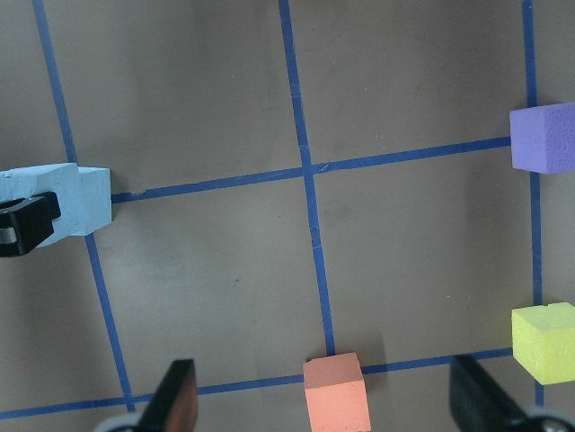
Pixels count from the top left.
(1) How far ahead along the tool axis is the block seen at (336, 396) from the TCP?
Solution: I'd say 9.8 inches.
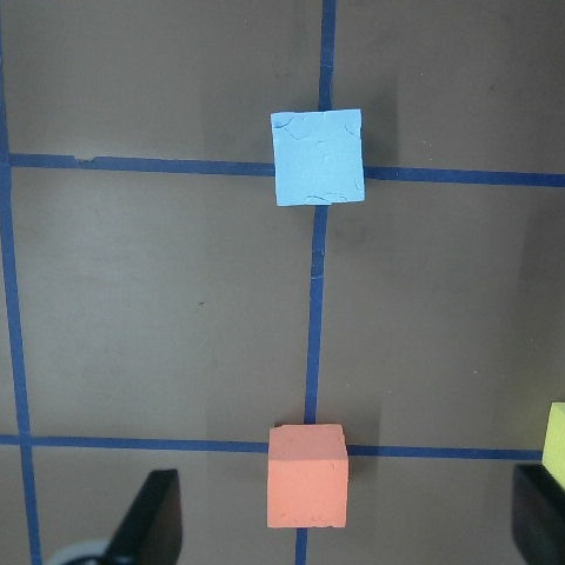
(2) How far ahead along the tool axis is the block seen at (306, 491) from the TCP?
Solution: I'd say 9.6 inches.
